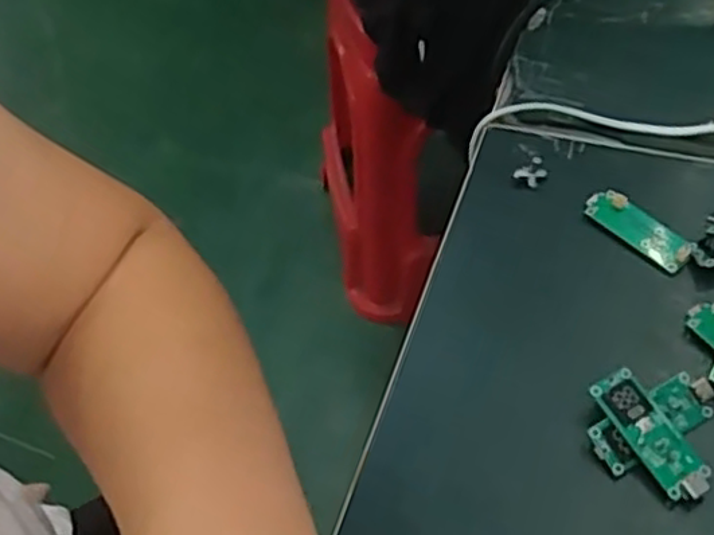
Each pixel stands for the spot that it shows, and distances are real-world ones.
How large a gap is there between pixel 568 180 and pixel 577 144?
0.03 meters

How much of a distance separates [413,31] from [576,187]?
0.49 meters

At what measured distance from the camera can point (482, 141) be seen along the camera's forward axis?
1.406ft

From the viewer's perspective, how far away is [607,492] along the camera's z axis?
11.64 inches

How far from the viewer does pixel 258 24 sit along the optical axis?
185.6 centimetres

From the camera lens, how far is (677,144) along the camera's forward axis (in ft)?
1.29

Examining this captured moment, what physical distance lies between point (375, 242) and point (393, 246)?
0.03 metres

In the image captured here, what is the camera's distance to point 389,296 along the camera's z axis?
1.21 m

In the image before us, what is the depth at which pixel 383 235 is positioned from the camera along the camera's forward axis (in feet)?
3.75

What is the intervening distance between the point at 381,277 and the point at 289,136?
0.45 meters

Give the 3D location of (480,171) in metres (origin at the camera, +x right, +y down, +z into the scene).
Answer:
(0.061, -0.047, 0.402)

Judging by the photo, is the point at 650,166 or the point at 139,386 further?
the point at 650,166

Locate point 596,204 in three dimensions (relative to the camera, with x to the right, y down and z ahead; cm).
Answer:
(10.9, -2.8, 37.1)

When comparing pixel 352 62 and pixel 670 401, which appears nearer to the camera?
pixel 670 401

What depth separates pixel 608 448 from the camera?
0.983 feet

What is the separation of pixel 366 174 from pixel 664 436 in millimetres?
849

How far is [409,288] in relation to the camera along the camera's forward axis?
3.876 feet

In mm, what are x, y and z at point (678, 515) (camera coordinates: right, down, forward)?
(112, 87, 289)

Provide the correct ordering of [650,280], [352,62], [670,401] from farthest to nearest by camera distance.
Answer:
[352,62], [650,280], [670,401]

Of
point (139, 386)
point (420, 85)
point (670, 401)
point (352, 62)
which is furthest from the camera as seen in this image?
point (352, 62)

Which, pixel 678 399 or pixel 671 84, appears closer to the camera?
pixel 678 399

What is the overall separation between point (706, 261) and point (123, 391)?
0.781 ft

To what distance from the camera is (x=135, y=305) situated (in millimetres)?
294
